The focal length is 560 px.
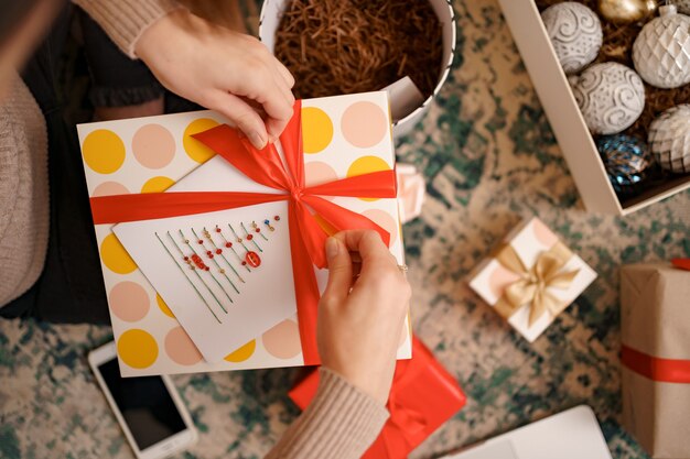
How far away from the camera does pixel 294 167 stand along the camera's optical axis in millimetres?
620

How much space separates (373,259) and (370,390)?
0.12 metres

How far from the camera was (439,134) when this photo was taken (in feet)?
3.04

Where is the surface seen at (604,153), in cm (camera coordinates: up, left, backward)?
(11, -38, -81)

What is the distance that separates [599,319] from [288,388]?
20.9 inches

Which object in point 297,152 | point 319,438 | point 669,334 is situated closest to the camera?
point 319,438

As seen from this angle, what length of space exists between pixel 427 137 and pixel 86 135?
52 centimetres

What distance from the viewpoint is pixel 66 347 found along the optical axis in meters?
0.94

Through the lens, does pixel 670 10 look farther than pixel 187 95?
Yes

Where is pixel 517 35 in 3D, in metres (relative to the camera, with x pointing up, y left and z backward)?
(0.31, -0.28, -0.90)

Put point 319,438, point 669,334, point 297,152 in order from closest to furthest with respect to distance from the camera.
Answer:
point 319,438, point 297,152, point 669,334

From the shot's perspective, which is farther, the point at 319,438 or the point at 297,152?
the point at 297,152

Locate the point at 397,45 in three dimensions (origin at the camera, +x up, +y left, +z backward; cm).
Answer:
(26, -7, -79)

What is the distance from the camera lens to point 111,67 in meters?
0.82

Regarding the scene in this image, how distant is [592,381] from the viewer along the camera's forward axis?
938mm

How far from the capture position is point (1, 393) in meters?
0.94

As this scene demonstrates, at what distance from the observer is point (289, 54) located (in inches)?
31.1

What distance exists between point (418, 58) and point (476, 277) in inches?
13.3

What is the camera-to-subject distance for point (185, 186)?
0.63 meters

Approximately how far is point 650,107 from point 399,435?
2.04 feet

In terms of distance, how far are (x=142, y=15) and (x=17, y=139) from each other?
29cm

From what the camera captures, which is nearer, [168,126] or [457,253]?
[168,126]

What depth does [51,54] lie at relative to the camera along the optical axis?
31.6 inches
